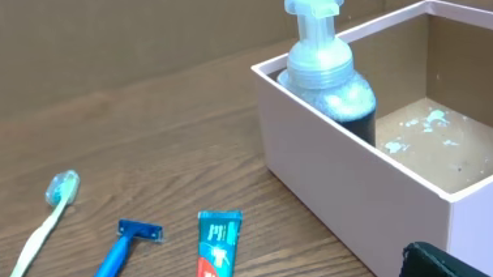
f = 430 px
1. Robot, how far forward along the gripper's axis is the bottle from your fingertips in centimetres?
17.9
2. Is the teal toothpaste tube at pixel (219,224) at a distance of less than 38 centimetres from the tips of the gripper fingers?
yes
3. how much further does the gripper need to advance to be level with the toothbrush at pixel (60,192)
[centimetres]
26.0
4. How far away is the box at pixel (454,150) from the hand's fingertips in centimetres?
33.7
